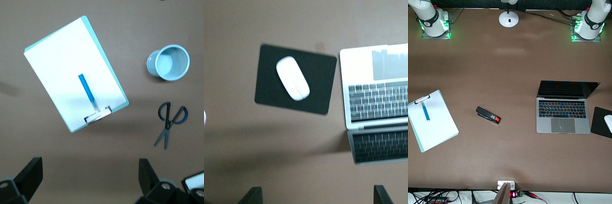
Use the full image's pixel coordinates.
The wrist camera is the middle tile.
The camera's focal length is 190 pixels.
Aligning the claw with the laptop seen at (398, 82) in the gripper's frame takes 19 cm right and 13 cm up.
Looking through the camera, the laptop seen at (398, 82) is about 51 cm away.
